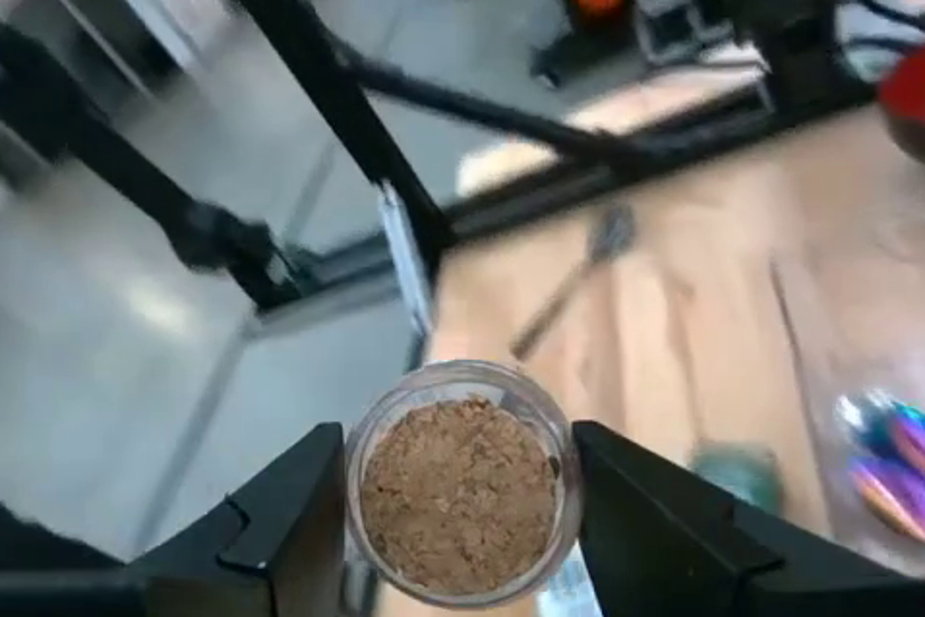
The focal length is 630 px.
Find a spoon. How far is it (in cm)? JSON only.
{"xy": [610, 238], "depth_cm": 55.8}
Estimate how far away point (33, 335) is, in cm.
413.1
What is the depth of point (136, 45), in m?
5.39
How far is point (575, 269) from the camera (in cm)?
56.3
